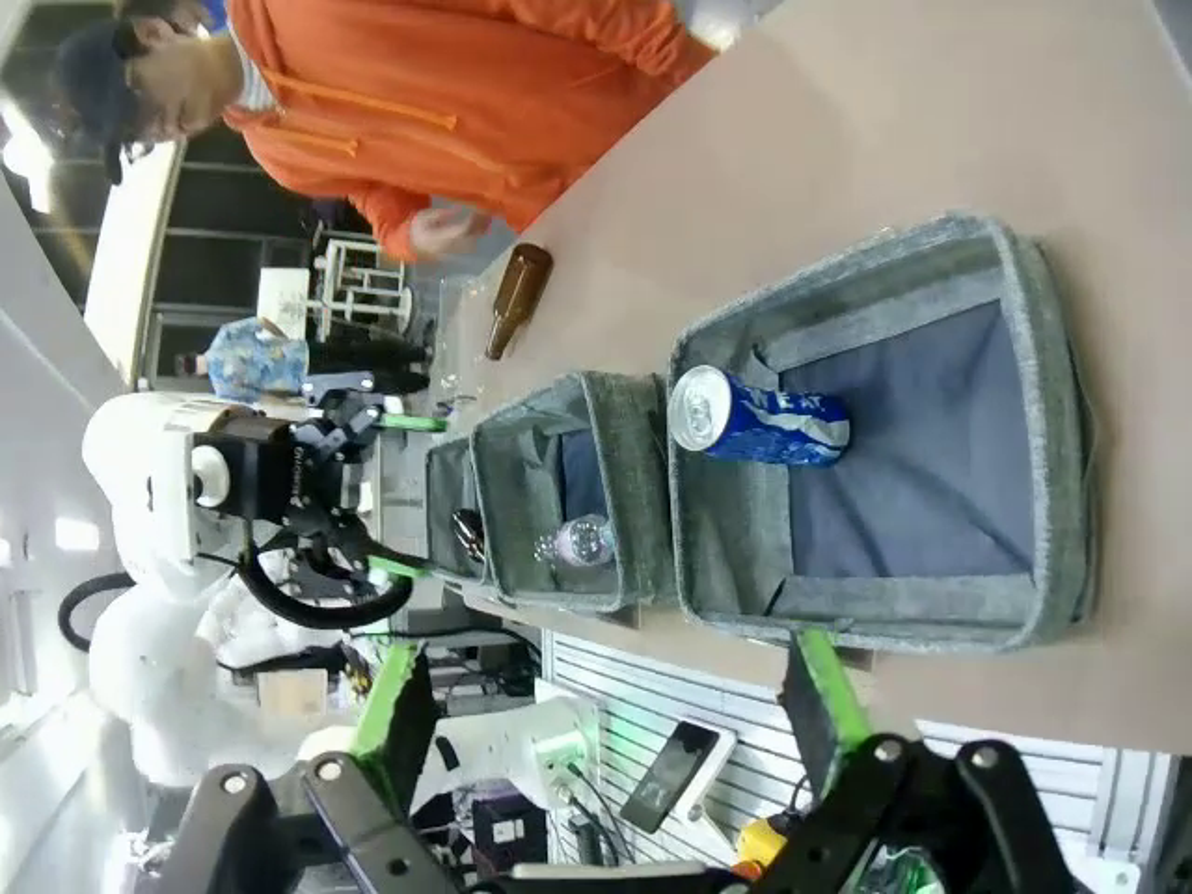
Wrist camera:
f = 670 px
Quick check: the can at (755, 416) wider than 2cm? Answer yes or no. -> Yes
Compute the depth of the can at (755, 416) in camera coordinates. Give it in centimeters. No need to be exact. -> 39cm
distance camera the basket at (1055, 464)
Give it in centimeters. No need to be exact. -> 26cm
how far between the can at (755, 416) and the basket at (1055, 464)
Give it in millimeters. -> 180mm
